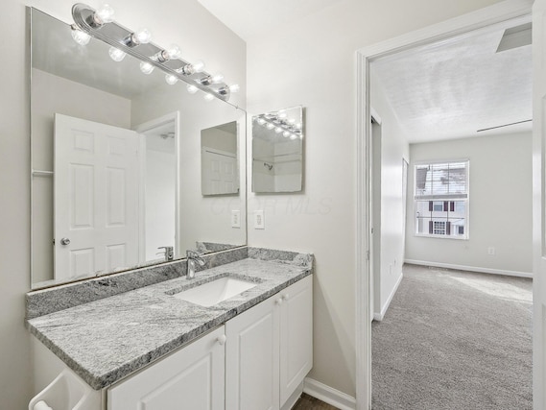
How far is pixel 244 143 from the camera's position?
198 centimetres

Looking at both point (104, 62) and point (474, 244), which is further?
point (474, 244)

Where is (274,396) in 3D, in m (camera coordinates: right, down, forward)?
(0.01, 0.96, 1.30)

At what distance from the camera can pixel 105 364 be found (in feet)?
2.18

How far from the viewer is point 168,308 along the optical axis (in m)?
1.01

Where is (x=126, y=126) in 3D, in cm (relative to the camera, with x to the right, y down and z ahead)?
(-72, -38, 125)

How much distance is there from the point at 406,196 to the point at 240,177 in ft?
15.0

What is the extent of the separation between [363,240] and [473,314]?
8.21 feet

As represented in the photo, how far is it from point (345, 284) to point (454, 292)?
122 inches

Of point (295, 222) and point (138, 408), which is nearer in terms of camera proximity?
point (138, 408)

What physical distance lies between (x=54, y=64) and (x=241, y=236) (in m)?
1.37

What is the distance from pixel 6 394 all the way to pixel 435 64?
134 inches

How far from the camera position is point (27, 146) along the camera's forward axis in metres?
0.95

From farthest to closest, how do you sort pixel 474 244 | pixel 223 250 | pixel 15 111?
1. pixel 474 244
2. pixel 223 250
3. pixel 15 111

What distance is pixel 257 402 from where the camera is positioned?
118 cm

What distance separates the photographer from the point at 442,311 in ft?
9.96

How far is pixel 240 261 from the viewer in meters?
1.85

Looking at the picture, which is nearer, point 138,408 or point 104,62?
point 138,408

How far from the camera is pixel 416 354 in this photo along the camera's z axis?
2162 millimetres

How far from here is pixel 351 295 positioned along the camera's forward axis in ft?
5.16

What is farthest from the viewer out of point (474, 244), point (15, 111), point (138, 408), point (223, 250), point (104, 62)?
point (474, 244)

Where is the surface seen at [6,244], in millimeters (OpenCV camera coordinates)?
(-938, 139, 901)

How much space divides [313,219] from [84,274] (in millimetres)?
1240
